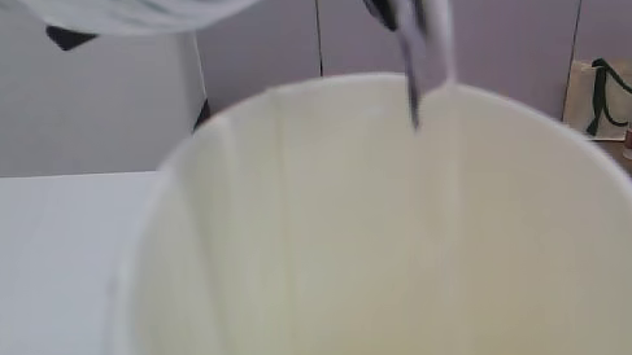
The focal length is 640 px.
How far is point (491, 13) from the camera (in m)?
1.95
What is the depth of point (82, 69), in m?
1.15
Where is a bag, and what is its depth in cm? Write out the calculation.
Pixel: (605, 97)
Opposite edges: (621, 139), (623, 61)
Apparent size = √((623 - 621)² + (139 - 61)²) = 78 px
True size ≈ 24.4 cm
Distance = focal length · true size / apparent size = 640 · 24.4 / 78 = 200.2 cm
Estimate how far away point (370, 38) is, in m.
1.97
